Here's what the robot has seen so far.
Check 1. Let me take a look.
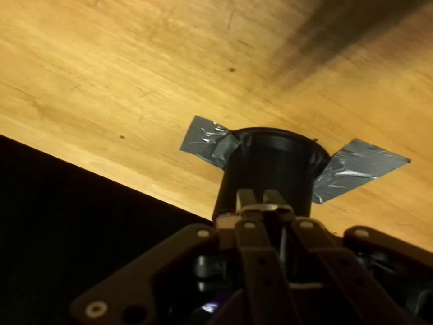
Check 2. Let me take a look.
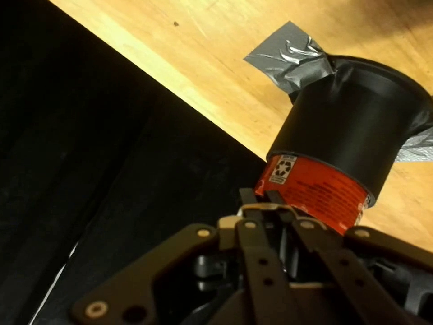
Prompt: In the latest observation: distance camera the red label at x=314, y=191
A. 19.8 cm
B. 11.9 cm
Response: A. 19.8 cm

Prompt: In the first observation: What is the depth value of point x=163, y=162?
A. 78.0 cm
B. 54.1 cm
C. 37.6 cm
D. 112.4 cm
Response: C. 37.6 cm

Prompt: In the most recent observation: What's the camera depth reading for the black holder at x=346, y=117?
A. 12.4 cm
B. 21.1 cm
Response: B. 21.1 cm

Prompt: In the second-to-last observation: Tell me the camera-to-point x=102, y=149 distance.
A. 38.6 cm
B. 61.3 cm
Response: A. 38.6 cm

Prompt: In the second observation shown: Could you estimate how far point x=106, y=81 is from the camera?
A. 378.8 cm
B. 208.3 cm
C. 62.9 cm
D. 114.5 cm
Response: C. 62.9 cm

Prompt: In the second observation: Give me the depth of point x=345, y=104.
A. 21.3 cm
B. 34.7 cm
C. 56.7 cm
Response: A. 21.3 cm

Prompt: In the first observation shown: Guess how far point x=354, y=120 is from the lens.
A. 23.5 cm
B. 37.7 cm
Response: A. 23.5 cm

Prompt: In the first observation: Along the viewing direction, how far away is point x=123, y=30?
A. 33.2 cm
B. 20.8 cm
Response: B. 20.8 cm

